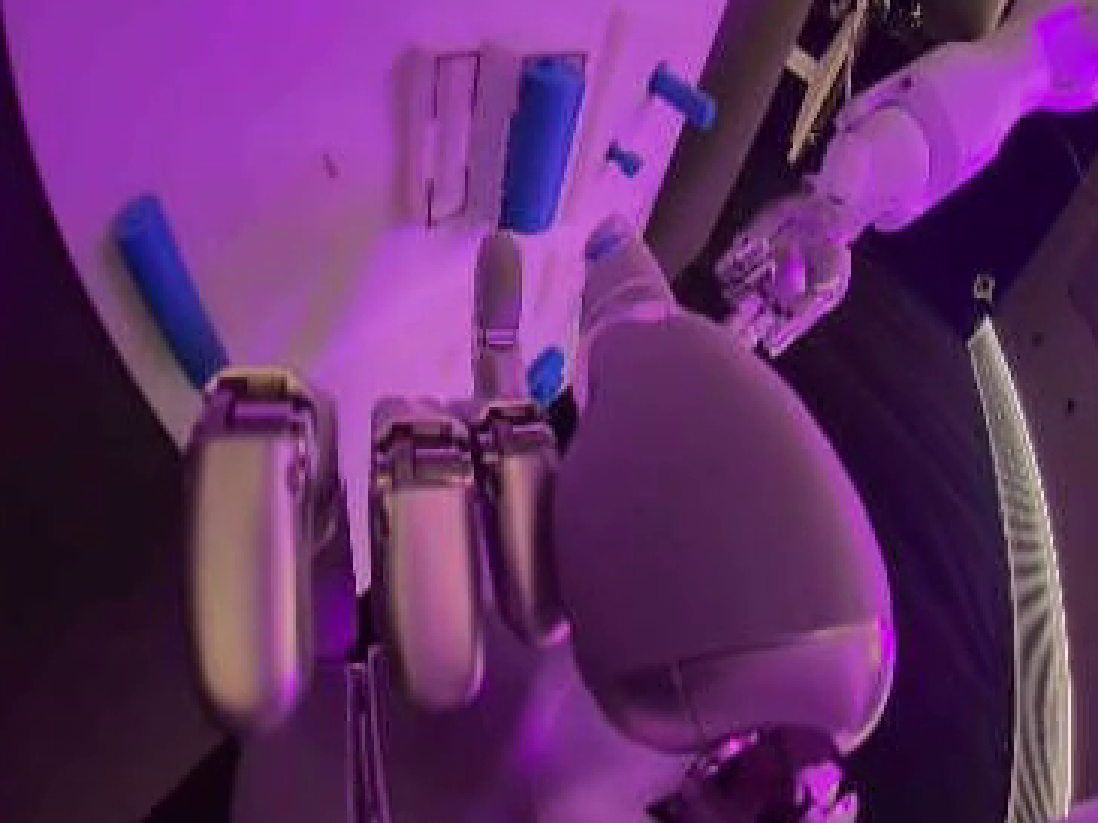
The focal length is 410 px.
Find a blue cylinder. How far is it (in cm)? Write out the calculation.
Pixel: (541, 131)
Edges: (507, 138), (569, 152)
Size in the image = √((569 − 507)² + (152 − 138)²) = 64 px
Real size ≈ 2.6 cm
Distance from the camera = focal length × real size / size in the image = 410 × 2.6 / 64 = 16.7 cm
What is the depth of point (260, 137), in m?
0.090
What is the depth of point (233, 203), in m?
0.092
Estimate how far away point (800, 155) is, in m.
1.439
